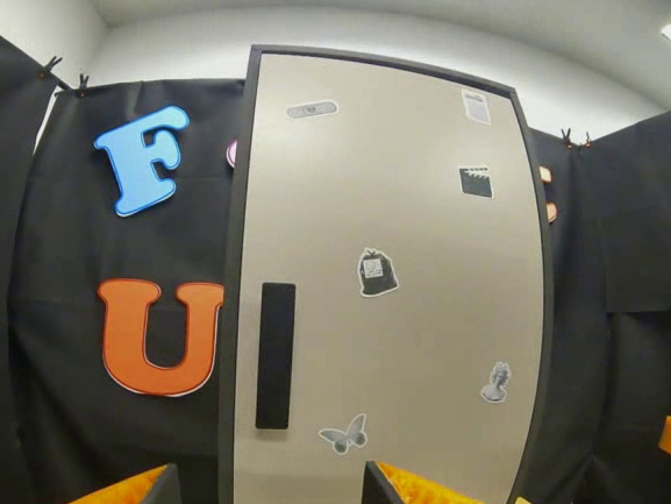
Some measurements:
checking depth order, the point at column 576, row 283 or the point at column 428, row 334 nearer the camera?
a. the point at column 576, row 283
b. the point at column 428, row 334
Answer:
b
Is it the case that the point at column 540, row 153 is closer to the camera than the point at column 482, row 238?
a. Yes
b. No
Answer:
b
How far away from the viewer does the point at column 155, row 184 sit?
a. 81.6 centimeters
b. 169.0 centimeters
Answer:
a
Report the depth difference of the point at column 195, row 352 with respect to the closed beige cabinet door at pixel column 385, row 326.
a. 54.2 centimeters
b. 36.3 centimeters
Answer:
b
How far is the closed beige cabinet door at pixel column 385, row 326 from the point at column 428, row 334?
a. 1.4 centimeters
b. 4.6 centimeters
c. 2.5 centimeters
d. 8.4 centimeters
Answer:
b
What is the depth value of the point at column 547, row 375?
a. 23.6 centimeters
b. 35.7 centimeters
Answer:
b
